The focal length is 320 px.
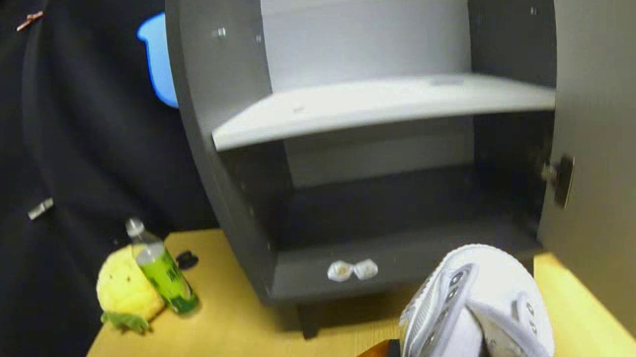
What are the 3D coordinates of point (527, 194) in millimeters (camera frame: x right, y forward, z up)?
(269, 356, -20)

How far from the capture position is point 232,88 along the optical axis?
0.36m

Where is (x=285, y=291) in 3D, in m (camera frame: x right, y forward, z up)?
(-0.041, 0.343, -0.142)

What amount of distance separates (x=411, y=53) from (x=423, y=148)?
0.20 metres

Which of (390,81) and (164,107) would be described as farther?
(164,107)

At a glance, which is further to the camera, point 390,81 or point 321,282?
point 390,81

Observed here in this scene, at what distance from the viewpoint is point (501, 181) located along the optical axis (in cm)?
43.9

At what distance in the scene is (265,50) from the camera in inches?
19.49

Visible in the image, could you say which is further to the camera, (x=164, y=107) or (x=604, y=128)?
(x=164, y=107)

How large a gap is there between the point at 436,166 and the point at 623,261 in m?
0.42

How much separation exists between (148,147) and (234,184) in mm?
522

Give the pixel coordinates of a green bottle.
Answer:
(163, 271)

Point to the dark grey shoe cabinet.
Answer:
(361, 78)

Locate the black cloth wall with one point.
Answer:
[55, 166]

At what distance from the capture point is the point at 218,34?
1.037ft

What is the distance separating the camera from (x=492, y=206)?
16.31 inches

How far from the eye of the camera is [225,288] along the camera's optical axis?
1.815ft

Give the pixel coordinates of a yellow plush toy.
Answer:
(124, 290)

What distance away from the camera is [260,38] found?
18.53 inches

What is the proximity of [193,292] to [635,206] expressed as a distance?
0.62 meters

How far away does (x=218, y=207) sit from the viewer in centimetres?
31.0
